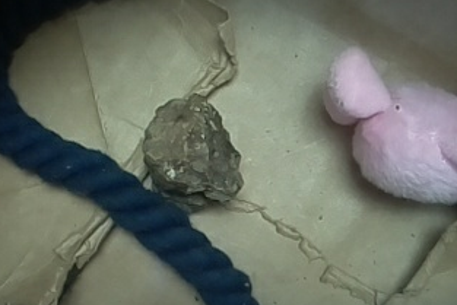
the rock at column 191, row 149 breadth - 1 inch
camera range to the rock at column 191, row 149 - 6 inches
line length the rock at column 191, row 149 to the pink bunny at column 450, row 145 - 3 inches
